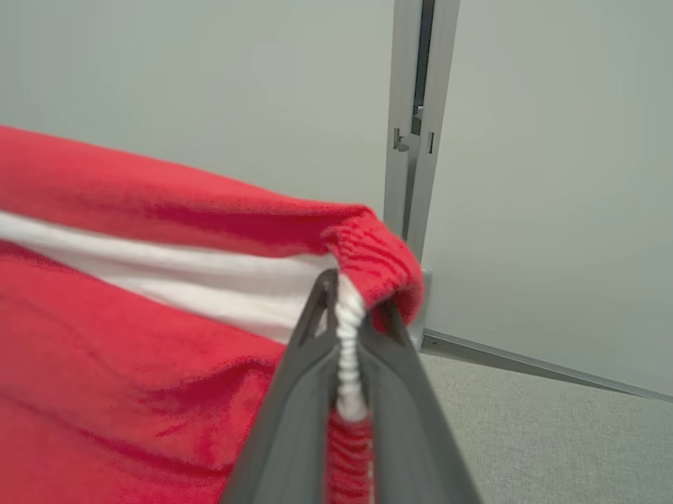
closer to camera (the metal post near [441, 60] vs the grey cushion near [607, 458])	the grey cushion
depth to the pale wall near [651, 152]	0.579 m
est. distance the grey cushion near [607, 458] to the metal post near [441, 60]	0.511 m
estimated depth of pixel [71, 23]	0.678 m
pixel [208, 57] distance from viewpoint	0.667 m
pixel [580, 309] distance from viewpoint	0.757 m
viewer distance to pixel [641, 270]	0.682 m
pixel [152, 3] z-depth	0.637 m
